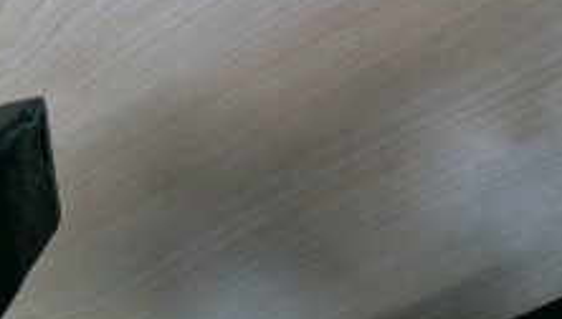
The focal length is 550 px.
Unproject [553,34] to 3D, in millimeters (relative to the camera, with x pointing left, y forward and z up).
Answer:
(-53, 106, 25)

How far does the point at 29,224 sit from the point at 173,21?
0.165 ft

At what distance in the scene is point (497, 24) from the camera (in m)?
0.106

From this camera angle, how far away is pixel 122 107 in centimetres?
11.7

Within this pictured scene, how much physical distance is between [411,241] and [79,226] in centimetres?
7.5

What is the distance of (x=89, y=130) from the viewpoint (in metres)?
0.119

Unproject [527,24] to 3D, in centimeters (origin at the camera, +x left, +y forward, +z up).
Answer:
(-4.8, 10.6, 2.6)

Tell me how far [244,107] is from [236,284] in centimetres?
4.2

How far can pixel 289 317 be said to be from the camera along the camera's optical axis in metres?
0.131

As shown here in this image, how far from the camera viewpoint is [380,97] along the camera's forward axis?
4.43 inches

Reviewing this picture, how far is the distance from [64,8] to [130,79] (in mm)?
20

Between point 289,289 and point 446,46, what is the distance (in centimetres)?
6.4

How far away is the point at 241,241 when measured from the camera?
0.125 meters

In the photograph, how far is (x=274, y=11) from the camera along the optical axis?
0.108 m

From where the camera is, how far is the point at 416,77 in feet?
0.364

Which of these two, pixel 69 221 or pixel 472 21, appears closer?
pixel 472 21

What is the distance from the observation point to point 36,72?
115 millimetres

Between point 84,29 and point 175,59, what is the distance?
20 mm

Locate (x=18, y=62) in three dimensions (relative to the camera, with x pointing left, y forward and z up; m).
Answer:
(0.056, 0.115, 0.021)
